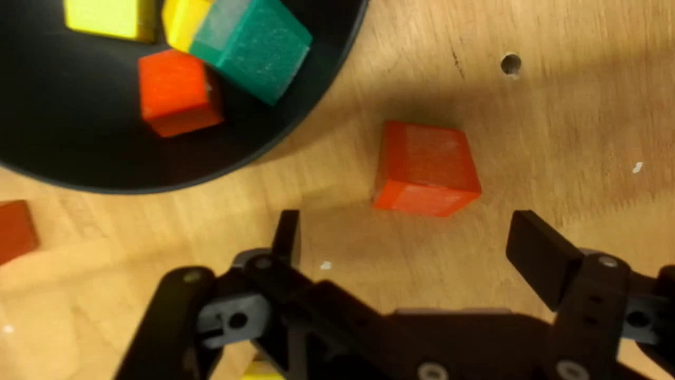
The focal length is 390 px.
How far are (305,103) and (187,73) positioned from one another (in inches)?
2.37

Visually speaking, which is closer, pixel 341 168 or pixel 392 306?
pixel 341 168

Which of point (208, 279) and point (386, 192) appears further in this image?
point (386, 192)

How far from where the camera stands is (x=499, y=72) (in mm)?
189

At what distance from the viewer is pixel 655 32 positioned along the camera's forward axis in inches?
7.26

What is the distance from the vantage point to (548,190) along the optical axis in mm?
204

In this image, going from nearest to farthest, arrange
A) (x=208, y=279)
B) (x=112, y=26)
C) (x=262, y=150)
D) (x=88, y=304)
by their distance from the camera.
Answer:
(x=208, y=279) < (x=262, y=150) < (x=112, y=26) < (x=88, y=304)

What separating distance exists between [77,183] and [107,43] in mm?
85

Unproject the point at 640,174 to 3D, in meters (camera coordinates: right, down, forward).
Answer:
(0.157, -0.009, 0.202)

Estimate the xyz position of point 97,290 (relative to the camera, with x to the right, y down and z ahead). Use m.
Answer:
(-0.134, 0.055, 0.216)

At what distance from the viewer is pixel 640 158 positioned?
200 mm

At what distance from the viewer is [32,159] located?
136 millimetres

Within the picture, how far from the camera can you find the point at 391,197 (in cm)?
18.0

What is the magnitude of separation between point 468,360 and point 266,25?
5.14 inches

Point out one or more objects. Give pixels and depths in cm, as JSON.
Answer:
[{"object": "red block", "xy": [430, 163], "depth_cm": 17.0}, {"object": "green block", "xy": [263, 53], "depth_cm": 15.1}]

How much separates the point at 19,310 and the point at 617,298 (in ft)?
0.918

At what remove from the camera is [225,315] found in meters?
0.111

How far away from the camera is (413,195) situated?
0.568 feet
